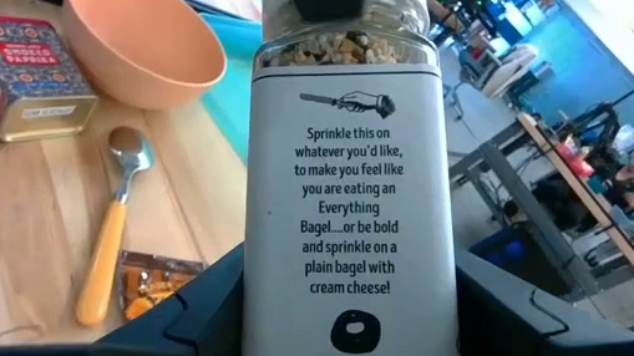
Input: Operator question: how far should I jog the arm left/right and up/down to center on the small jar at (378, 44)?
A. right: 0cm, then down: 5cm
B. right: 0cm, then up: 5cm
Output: B
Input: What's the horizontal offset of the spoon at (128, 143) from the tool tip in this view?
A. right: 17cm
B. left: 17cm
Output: B
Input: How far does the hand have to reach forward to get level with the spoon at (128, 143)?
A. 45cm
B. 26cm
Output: B
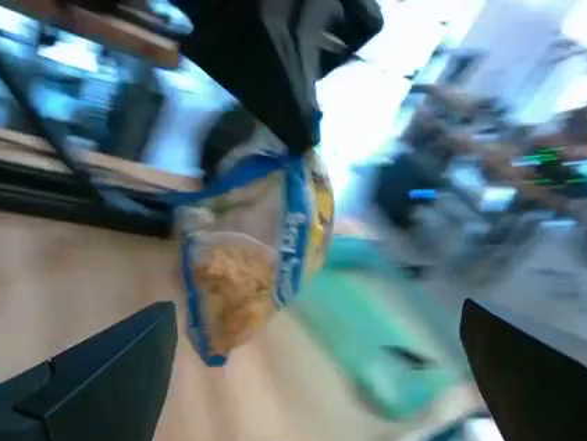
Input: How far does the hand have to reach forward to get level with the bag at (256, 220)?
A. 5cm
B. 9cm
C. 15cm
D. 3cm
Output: B
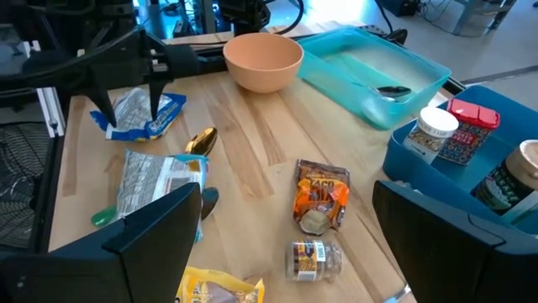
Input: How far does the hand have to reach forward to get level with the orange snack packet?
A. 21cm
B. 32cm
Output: A
